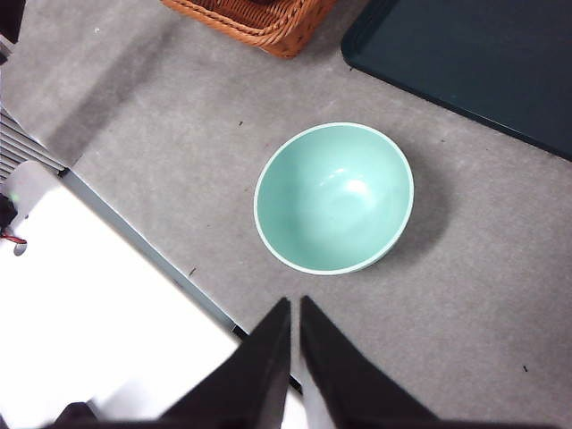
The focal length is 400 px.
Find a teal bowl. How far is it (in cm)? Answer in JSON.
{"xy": [334, 192], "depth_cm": 34.4}
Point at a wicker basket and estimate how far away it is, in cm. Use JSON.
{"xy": [281, 26], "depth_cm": 36.0}
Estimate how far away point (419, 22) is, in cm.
38.0
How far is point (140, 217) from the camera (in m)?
0.415
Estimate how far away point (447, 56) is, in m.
0.359
